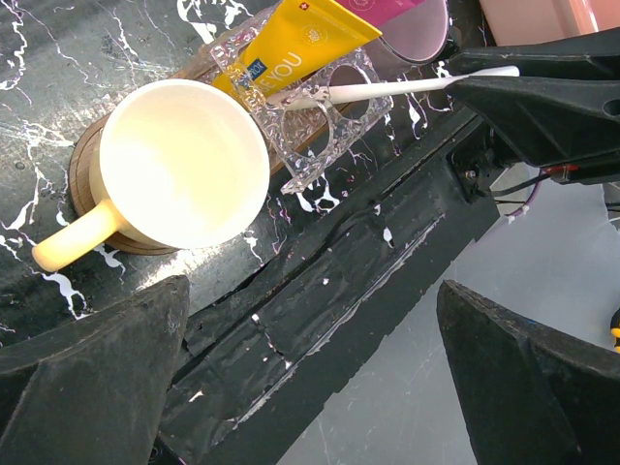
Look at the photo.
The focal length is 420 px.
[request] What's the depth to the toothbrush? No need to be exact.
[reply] Approximately 269 millimetres
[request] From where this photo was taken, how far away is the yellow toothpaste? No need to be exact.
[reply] Approximately 201 millimetres
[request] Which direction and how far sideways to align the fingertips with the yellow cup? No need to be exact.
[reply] Left 66 millimetres
